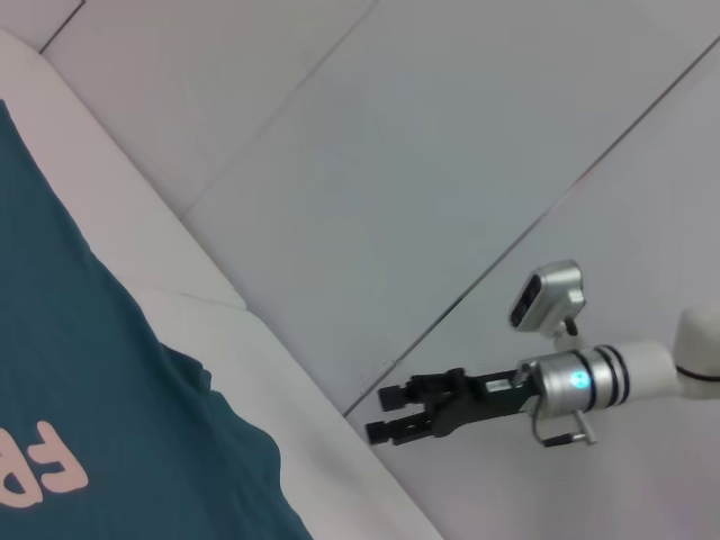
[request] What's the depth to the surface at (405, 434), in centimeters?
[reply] Close to 63.5 centimeters.
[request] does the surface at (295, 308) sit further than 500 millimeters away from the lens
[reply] Yes.
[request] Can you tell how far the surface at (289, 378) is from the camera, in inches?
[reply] It's 32.2 inches away.
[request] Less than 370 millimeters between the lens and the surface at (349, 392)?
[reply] No.
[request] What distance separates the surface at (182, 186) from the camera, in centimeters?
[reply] 100.2 centimeters from the camera.
